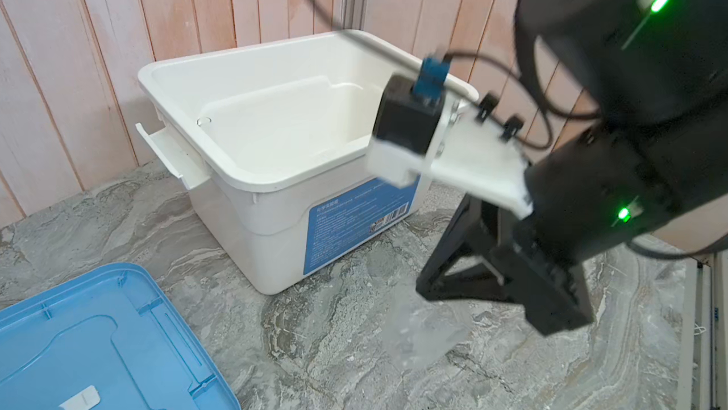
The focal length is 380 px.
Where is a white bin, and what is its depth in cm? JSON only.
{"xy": [267, 111], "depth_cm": 52.3}
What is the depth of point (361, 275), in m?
0.47
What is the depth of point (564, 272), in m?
0.20
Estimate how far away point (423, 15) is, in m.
0.72
